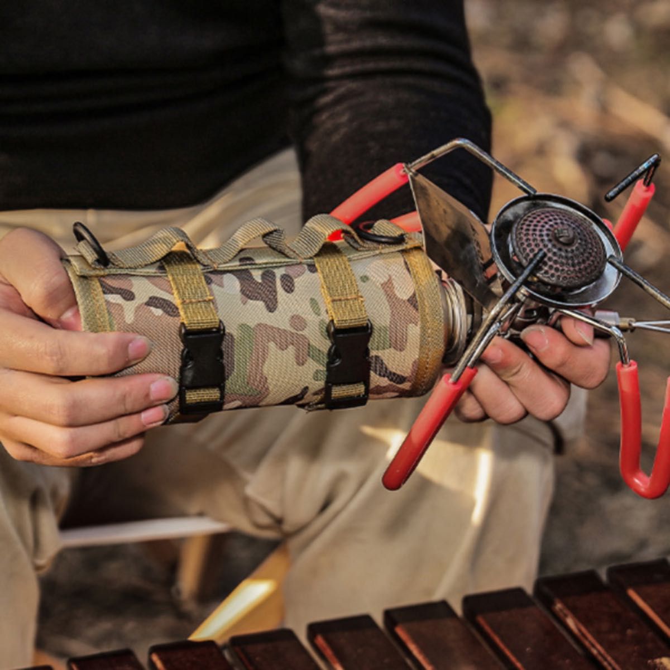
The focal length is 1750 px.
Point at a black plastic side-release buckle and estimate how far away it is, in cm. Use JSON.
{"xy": [201, 368], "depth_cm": 86.1}
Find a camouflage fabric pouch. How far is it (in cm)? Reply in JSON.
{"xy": [272, 314], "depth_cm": 87.2}
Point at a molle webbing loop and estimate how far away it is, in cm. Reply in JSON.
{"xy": [235, 244], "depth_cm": 88.8}
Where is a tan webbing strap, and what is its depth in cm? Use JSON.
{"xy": [196, 337], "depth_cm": 85.1}
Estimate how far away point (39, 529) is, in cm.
107.5
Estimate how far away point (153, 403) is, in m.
0.866
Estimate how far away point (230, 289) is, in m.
0.869
